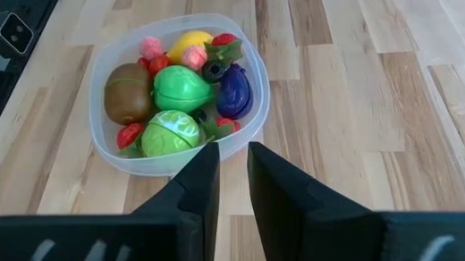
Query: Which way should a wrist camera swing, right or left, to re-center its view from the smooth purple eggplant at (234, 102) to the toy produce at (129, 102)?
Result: left
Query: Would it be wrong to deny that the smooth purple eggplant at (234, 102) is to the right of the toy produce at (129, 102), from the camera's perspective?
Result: yes
